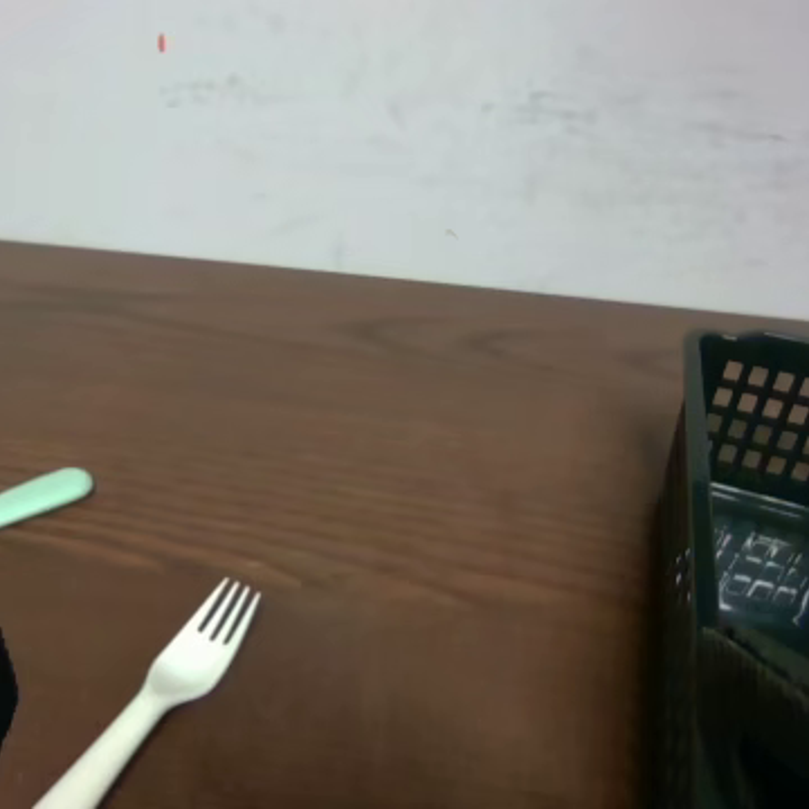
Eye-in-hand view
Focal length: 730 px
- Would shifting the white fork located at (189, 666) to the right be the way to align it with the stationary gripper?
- yes
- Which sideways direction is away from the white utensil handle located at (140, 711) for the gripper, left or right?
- right
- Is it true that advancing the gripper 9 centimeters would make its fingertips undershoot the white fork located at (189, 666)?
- yes
